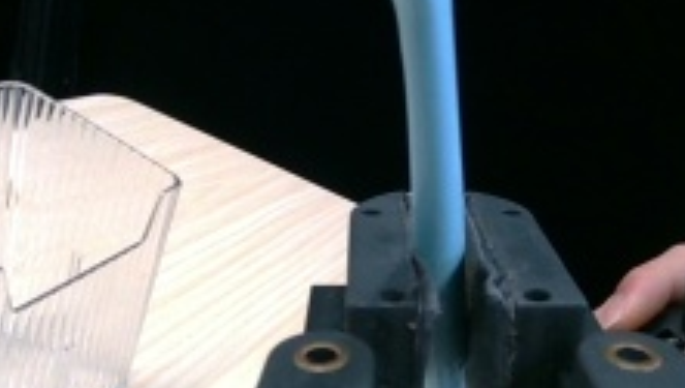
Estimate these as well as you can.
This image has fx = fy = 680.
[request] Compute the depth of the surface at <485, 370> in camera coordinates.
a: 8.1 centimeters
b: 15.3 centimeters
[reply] a
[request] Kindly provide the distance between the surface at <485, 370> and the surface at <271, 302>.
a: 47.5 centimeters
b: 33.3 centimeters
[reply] b
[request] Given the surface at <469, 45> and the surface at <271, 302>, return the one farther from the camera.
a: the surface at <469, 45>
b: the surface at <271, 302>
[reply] a
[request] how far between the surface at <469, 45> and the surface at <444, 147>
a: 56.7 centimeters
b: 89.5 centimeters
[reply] b
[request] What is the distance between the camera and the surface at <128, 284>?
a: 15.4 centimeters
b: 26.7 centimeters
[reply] b
